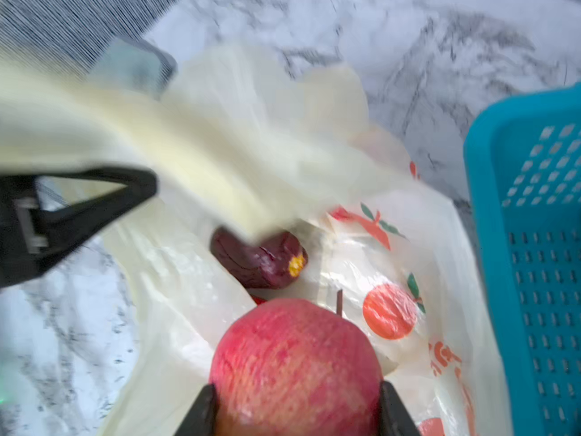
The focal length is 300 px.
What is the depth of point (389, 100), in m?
0.330
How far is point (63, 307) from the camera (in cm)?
34.3
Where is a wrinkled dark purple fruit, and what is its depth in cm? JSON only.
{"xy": [269, 264], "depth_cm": 23.8}
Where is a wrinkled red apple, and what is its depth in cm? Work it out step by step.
Position in the image: (296, 374)
Edges: (218, 405), (377, 405)
Apparent size = 377 - 218 = 159 px
Physical size ≈ 4.4 cm
Distance from the camera = focal length · physical size / apparent size = 300 · 4.4 / 159 = 8.3 cm
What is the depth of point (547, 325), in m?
0.228
